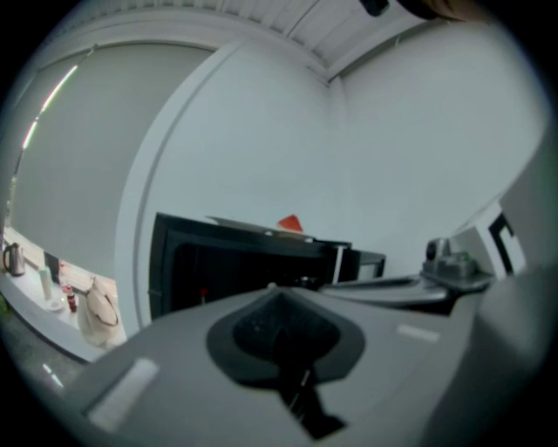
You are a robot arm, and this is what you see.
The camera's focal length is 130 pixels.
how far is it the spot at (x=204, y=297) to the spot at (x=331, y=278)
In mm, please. approx. 418 mm
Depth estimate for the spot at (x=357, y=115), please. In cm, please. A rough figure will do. approx. 69 cm
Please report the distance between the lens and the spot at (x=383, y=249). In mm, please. approx. 506 mm
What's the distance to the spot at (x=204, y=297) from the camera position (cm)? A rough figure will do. approx. 39 cm
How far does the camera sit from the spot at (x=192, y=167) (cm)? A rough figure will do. approx. 46 cm
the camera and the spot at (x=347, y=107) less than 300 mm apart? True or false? false
